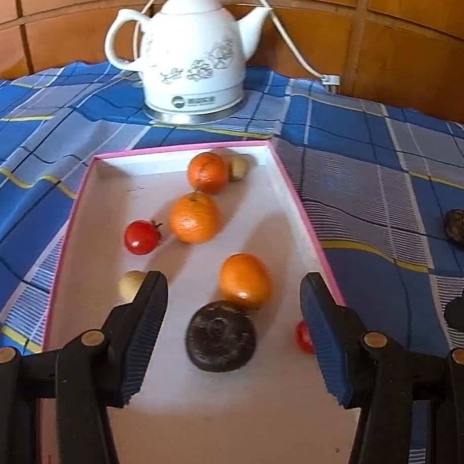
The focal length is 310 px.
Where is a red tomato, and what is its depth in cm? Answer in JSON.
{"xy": [140, 237], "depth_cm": 22.9}
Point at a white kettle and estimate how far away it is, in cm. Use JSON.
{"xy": [191, 64], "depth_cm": 35.7}
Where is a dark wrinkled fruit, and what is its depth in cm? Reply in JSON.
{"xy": [219, 340], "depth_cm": 16.4}
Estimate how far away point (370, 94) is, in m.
0.526
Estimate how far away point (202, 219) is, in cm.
23.5
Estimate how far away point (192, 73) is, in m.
0.363
